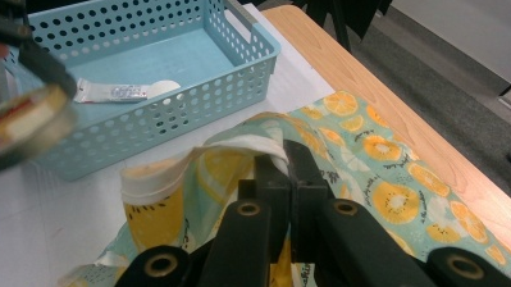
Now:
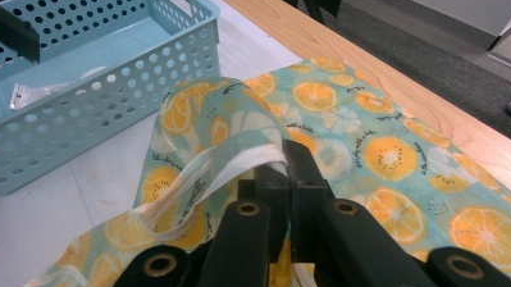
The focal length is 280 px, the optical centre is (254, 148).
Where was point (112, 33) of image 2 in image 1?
[166, 40]
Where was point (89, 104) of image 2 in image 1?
[156, 115]
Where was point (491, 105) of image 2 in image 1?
[494, 149]
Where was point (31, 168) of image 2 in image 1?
[94, 162]
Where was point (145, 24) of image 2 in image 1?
[197, 36]
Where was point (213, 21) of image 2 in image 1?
[273, 57]
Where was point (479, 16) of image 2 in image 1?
[497, 61]
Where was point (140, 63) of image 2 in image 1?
[206, 86]
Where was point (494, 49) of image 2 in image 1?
[506, 95]
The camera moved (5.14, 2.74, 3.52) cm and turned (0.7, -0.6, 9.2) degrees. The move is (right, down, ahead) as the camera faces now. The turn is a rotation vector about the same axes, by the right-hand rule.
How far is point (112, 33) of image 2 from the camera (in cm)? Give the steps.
In image 1: (166, 40)
Lens distortion: small
Corrected for the turn = (166, 40) rotated by (-0.7, 0.6, -9.2) degrees = (154, 59)
Shift in x = 154 - 112 = 42 px
Pixels from centre = 154 - 254 = -100 px
Depth = (focal length * move right - pixels from centre * move ahead) / shift = (280 * 5.14 - (-100) * 3.52) / 42 = (1439.2 - (-352)) / 42 = 1791.2 / 42 = 42.6 cm
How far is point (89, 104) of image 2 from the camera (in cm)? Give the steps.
In image 1: (156, 115)
Lens distortion: small
Corrected for the turn = (156, 115) rotated by (-0.7, 0.6, -9.2) degrees = (156, 134)
Shift in x = 156 - 89 = 67 px
Pixels from centre = 156 - 254 = -98 px
Depth = (focal length * move right - pixels from centre * move ahead) / shift = (280 * 5.14 - (-98) * 3.52) / 67 = (1439.2 - (-344.96)) / 67 = 1784.16 / 67 = 26.6 cm
